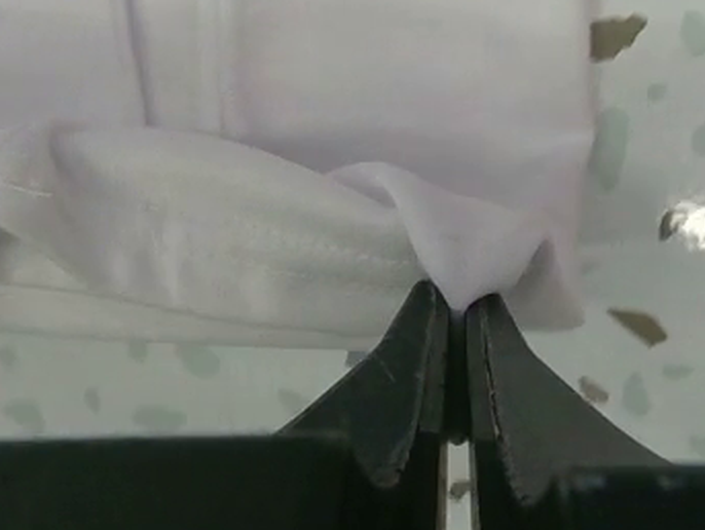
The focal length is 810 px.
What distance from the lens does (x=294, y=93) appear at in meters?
0.228

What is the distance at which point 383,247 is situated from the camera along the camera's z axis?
0.154 meters

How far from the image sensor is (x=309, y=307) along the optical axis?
0.528 ft

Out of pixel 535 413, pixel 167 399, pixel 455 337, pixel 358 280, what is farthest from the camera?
pixel 167 399

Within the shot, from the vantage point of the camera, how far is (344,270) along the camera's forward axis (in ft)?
0.518

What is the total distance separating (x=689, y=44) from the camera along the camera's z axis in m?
0.197

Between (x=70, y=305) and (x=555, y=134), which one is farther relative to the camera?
(x=555, y=134)

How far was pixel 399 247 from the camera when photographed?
0.501 ft

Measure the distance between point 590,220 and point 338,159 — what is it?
7.3 centimetres

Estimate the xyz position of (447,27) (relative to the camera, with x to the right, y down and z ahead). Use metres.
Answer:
(0.025, -0.064, 0.212)

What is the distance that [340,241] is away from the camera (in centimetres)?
15.6

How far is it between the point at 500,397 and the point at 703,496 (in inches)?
2.36

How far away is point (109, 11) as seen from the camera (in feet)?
0.772

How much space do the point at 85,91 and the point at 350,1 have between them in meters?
0.084

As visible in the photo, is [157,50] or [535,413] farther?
[157,50]

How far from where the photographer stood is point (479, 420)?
8.5 cm

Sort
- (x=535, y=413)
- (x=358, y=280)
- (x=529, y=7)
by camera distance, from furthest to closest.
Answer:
(x=529, y=7) > (x=358, y=280) > (x=535, y=413)

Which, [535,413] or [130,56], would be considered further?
[130,56]

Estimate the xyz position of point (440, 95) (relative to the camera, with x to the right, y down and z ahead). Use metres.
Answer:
(0.024, -0.046, 0.218)

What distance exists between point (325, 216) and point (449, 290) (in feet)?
0.100

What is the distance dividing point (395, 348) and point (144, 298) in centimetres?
7.3

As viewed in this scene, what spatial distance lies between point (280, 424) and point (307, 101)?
0.333 feet

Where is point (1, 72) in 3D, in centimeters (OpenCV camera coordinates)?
(-10.3, -5.7, 25.0)
